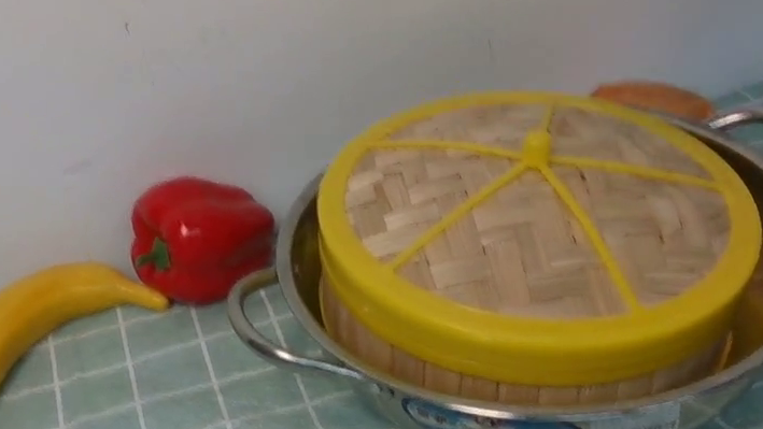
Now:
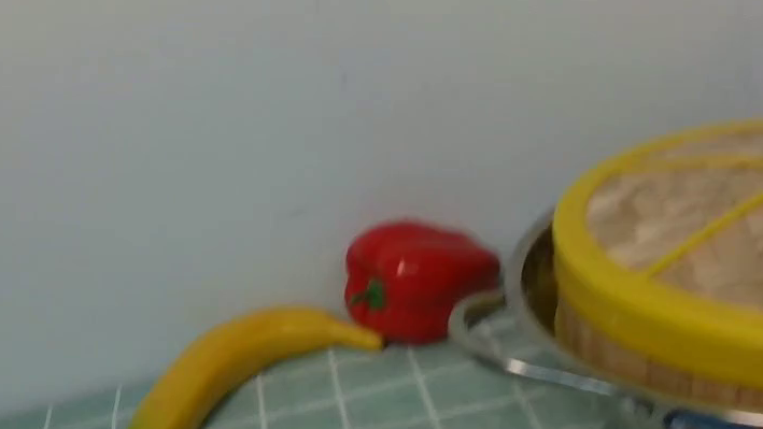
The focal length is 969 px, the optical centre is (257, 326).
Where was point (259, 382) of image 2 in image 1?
[51, 344]
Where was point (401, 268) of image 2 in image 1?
[184, 230]
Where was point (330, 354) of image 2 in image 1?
[119, 313]
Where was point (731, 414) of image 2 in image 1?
[452, 404]
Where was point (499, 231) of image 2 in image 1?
[275, 190]
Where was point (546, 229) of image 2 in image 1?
[311, 204]
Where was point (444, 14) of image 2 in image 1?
out of view
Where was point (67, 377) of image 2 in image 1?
out of view
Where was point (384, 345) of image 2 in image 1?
[170, 305]
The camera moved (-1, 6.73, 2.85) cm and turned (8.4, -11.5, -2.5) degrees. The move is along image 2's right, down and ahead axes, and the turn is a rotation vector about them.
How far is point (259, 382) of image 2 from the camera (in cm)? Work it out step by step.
In image 1: (51, 344)
Lens distortion: small
With the camera's turn undone = (51, 344) rotated by (-8.4, 11.5, 2.5) degrees = (244, 481)
Disparity in y = 481 − 382 = 99 px
Pixels from centre = 481 − 326 = 155 px
Depth = (focal length × move down − pixels from centre × move ahead) ÷ disparity = (969 × 6.73 − 155 × 2.85) ÷ 99 = (6521.37 − 441.75) ÷ 99 = 6079.62 ÷ 99 = 61.4 cm
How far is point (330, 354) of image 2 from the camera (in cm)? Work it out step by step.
In image 1: (119, 313)
Lens distortion: small
With the camera's turn undone = (119, 313) rotated by (-8.4, 11.5, 2.5) degrees = (312, 454)
Disparity in y = 454 − 354 = 100 px
Pixels from centre = 454 − 326 = 128 px
Depth = (focal length × move down − pixels from centre × move ahead) ÷ disparity = (969 × 6.73 − 128 × 2.85) ÷ 100 = (6521.37 − 364.8) ÷ 100 = 6156.57 ÷ 100 = 61.6 cm
